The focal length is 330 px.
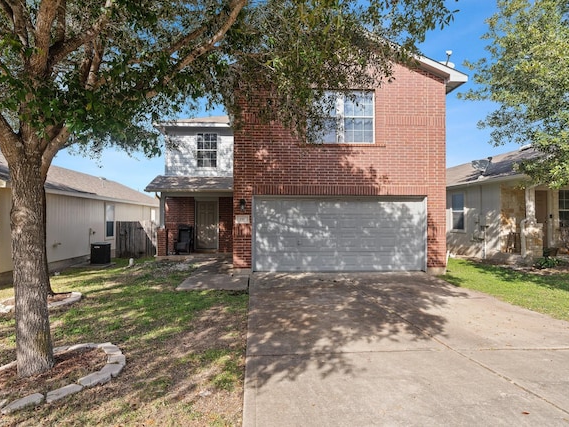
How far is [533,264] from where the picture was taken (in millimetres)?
11507

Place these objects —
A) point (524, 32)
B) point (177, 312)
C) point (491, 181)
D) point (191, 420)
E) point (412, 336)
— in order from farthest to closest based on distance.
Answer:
point (491, 181) → point (524, 32) → point (177, 312) → point (412, 336) → point (191, 420)

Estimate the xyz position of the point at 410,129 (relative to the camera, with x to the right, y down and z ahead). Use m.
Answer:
(3.63, -2.43, 9.70)

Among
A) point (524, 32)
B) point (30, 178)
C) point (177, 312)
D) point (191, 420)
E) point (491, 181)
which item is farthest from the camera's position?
point (491, 181)

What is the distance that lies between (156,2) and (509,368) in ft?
23.7

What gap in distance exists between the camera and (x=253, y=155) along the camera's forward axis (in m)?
9.27

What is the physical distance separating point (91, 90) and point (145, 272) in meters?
7.70

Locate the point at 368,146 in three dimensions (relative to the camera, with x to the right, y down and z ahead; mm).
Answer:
(2400, -1923, 9583)

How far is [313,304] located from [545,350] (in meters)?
3.57

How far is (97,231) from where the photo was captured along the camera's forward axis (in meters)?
14.7

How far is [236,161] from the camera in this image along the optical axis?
922cm

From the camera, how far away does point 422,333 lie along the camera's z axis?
503 cm

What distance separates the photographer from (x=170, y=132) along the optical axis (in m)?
14.7

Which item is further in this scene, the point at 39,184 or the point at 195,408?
the point at 39,184

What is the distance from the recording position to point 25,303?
3580 mm

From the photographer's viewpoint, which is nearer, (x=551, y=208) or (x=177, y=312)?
(x=177, y=312)

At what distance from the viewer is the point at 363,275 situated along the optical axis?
9.48 m

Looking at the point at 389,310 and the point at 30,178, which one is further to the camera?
the point at 389,310

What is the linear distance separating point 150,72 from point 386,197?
7433 millimetres

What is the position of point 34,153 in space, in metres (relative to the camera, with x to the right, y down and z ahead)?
(-2.85, -0.68, 3.68)

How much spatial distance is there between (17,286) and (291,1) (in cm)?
510

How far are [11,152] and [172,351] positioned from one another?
301 cm

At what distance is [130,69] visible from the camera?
4.11m
